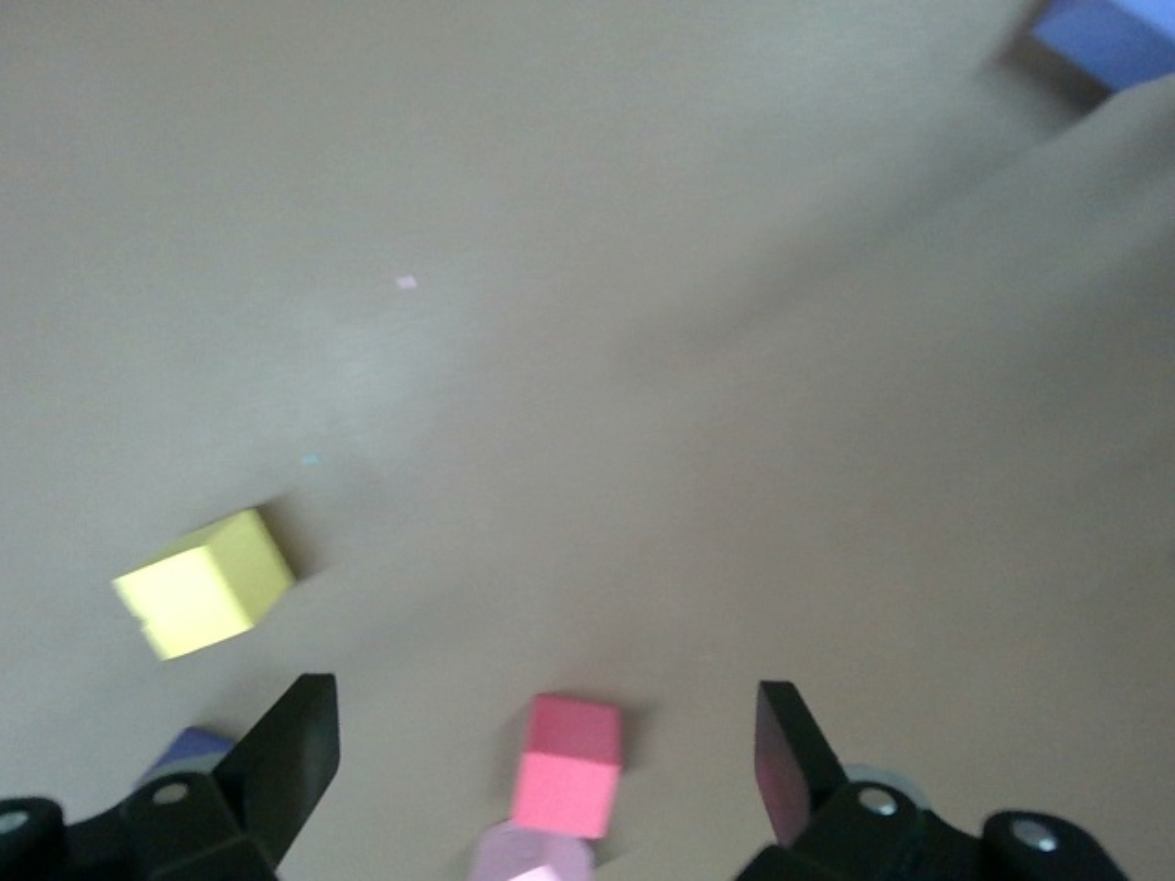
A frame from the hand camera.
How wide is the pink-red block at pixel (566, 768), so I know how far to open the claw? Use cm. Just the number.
6.4
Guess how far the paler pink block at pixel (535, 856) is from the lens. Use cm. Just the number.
48.8
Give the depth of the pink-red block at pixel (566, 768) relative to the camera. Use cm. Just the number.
45.1
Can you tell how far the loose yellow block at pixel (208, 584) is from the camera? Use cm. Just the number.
41.9
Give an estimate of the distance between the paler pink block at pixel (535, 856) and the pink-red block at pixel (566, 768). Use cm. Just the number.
8.9
